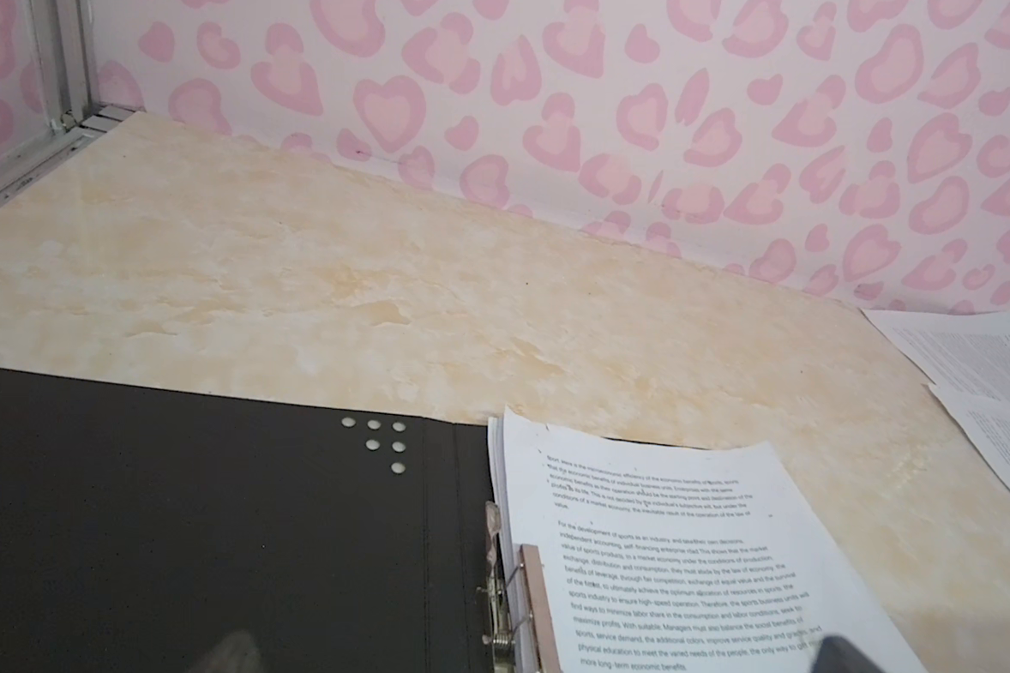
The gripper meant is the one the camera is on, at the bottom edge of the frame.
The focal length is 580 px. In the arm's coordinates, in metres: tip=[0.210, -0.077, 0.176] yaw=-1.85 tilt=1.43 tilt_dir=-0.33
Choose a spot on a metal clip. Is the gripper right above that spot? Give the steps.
Metal clip: pixel (536, 623)
Where the gripper would land: below the image
Gap right in the image ~ 0.052 m
Gap up in the image ~ 0.094 m
Image right, in the arm's axes = (cos(yaw), sin(yaw)) = (cos(-1.85), sin(-1.85)) = (-0.276, -0.961)
Image up, in the arm's axes = (-sin(yaw), cos(yaw)) = (0.961, -0.276)
Move = gap right * image right + gap up * image up = 0.052 * (-0.276, -0.961) + 0.094 * (0.961, -0.276) = (0.076, -0.076) m
Goal = tip + move = (0.210, -0.077) + (0.076, -0.076) = (0.286, -0.153) m
Distance to move = sqrt(0.076**2 + (-0.076)**2) = 0.107 m
Lined up (within 0.02 m)? 0.107 >= 0.02, so no
